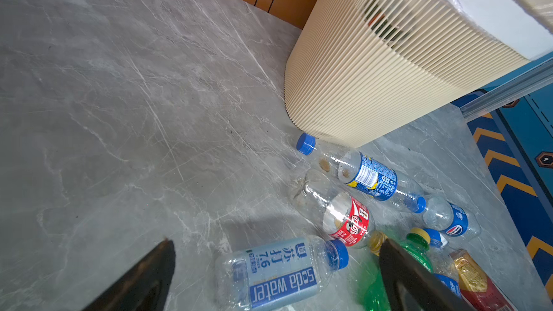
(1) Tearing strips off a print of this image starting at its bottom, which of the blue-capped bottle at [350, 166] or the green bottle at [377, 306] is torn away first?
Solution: The green bottle.
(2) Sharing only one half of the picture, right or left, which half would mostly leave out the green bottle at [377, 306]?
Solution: Left.
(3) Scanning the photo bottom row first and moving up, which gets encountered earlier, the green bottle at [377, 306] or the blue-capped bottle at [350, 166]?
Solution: The green bottle.
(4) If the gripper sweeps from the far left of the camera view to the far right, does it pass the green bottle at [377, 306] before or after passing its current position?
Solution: After.
